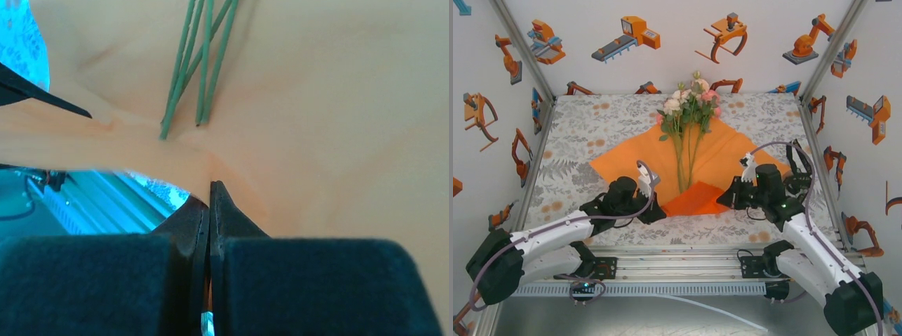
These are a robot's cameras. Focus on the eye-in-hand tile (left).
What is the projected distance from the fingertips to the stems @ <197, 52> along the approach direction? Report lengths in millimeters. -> Approx. 160 mm.
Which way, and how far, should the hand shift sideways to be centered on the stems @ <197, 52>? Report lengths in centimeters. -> Estimate: 1.4 cm left.
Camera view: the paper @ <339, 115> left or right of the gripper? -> From what I can see, right.
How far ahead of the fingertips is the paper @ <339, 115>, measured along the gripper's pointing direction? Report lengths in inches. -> The paper @ <339, 115> is 2.8 in ahead.
